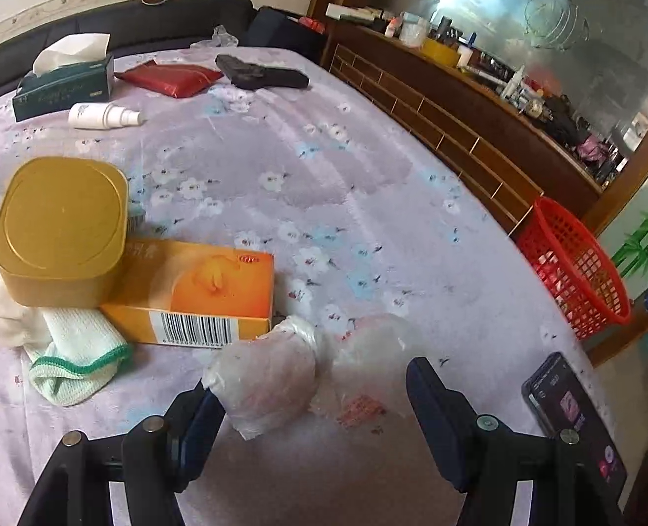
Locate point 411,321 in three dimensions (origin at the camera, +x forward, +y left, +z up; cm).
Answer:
(18.6, -5.6, -3.7)

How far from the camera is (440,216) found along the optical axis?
271 mm

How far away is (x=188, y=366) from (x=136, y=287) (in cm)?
4.5

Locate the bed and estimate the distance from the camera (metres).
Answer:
(373, 176), 0.281 metres

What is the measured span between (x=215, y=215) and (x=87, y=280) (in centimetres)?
11.7

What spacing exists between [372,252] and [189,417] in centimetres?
16.8

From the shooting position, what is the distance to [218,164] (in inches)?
9.26

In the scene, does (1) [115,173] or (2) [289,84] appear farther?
(2) [289,84]

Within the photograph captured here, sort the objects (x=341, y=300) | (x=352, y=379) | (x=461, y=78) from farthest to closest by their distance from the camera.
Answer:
1. (x=461, y=78)
2. (x=341, y=300)
3. (x=352, y=379)

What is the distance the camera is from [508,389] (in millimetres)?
170

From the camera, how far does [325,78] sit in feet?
1.49

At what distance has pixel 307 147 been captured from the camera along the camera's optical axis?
0.935 feet

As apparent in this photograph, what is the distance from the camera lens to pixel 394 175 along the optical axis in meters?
0.29

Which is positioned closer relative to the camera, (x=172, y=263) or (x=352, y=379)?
(x=352, y=379)

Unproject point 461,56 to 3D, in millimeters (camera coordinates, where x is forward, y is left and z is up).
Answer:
(669, -397, 611)

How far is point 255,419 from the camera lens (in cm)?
10.3

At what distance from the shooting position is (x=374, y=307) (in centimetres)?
18.5

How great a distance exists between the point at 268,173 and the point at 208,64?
35.3cm
